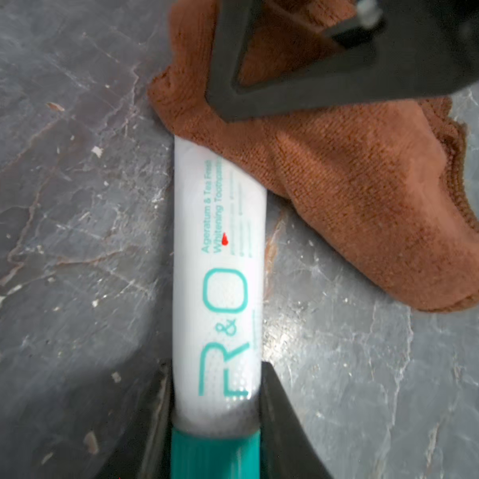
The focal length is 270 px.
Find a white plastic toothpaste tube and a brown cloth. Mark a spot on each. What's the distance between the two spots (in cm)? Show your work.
White plastic toothpaste tube: at (219, 195), depth ≈ 10.0 cm
Brown cloth: at (365, 165), depth ≈ 10.4 cm
Difference across the image ≈ 5.8 cm
Depth difference = 10.4 − 10.0 = 0.4 cm
Straight-line distance = √(difference across the image² + depth difference²) = √(5.8² + 0.4²) = 5.8 cm
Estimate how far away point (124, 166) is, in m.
0.12
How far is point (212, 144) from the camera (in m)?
0.11
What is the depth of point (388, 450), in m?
0.12
